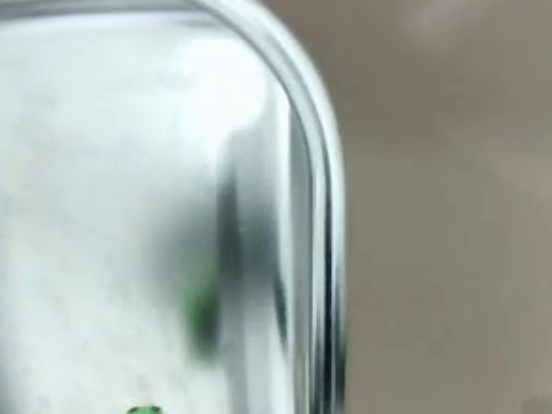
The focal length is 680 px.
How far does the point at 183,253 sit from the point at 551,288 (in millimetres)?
84

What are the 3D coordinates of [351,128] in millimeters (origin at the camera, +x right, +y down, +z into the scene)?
(15, -16, 140)

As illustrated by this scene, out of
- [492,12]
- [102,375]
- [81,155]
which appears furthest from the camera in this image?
[102,375]

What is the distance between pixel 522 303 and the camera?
0.149m

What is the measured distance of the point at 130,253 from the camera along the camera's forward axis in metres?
0.156

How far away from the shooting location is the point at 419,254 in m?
0.148

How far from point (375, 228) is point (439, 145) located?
0.075 feet

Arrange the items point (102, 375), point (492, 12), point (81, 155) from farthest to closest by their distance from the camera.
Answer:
point (102, 375), point (81, 155), point (492, 12)

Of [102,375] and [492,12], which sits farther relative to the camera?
[102,375]

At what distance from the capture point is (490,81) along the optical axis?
0.435 ft

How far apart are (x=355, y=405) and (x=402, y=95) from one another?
0.253 ft

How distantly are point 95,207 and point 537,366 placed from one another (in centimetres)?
11.1

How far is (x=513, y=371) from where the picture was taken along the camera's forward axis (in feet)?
0.510

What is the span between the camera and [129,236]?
15.4cm

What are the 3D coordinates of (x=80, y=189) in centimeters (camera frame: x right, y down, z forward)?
(-4.5, -0.4, 15.2)

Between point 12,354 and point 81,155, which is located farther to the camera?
point 12,354

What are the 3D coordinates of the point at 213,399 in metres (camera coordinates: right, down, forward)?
(-0.016, 0.048, 0.167)

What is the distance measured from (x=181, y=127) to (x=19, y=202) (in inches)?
1.75

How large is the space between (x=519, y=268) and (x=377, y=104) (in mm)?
49

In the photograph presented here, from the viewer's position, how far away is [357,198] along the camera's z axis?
0.475 ft

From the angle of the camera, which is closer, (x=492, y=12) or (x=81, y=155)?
(x=492, y=12)

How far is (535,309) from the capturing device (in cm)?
14.9

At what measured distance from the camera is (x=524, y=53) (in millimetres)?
130
